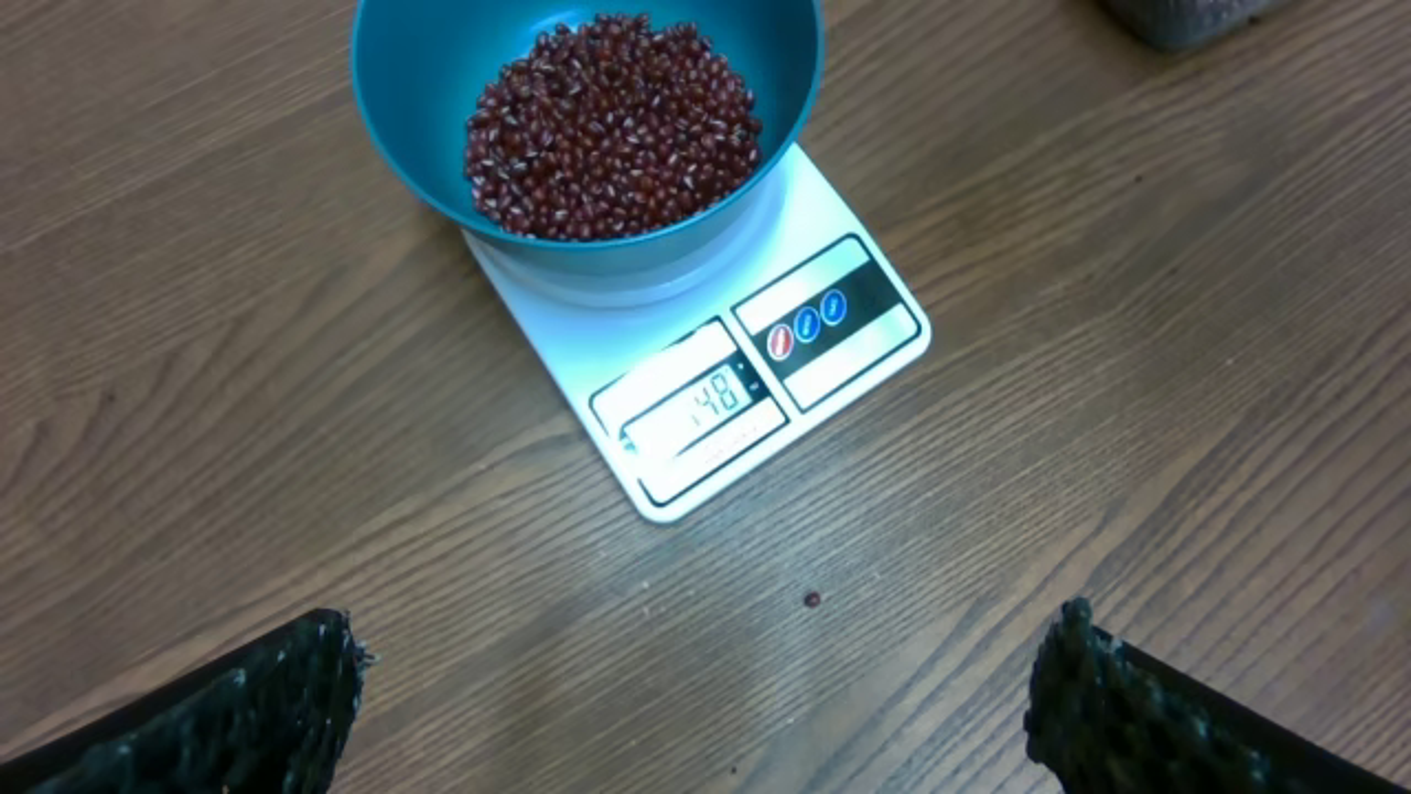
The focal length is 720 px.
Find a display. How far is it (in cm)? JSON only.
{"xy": [697, 409], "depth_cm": 30.5}
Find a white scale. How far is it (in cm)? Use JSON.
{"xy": [708, 360], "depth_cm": 30.8}
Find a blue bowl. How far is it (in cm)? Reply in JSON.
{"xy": [433, 45], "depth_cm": 28.3}
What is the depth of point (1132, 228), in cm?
34.8
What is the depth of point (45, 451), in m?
0.315
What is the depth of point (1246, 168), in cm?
35.8
